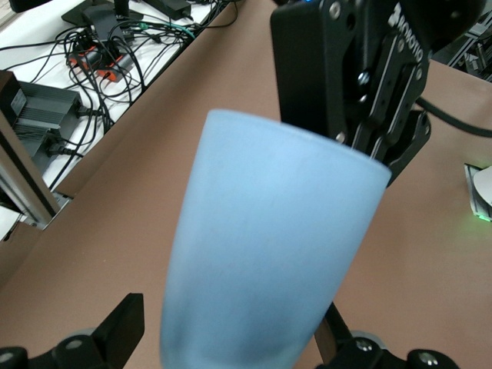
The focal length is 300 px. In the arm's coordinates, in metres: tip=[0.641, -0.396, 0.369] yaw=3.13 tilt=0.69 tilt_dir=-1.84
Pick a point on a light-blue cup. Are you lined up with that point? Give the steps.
Light-blue cup: pixel (280, 203)
Spot straight below the gripper: (229, 300)
Offset right in the picture ≈ 0.002 m
Offset up in the picture ≈ 0.008 m
Picture right, in the arm's axes = (cos(yaw), sin(yaw)) = (cos(3.13), sin(3.13)) = (-1.000, 0.012)
Picture up, in the arm's axes = (-sin(yaw), cos(yaw)) = (-0.012, -1.000)
Move = offset right * picture right + offset up * picture up = 0.002 * (-1.000, 0.012) + 0.008 * (-0.012, -1.000) = (-0.002, -0.008) m
Target = tip + move = (0.641, -0.396) + (-0.002, -0.008) = (0.639, -0.404) m
Length of the move = sqrt((-0.002)^2 + (-0.008)^2) = 0.008 m
Lined up (within 0.02 m)? 0.008 < 0.02, so yes
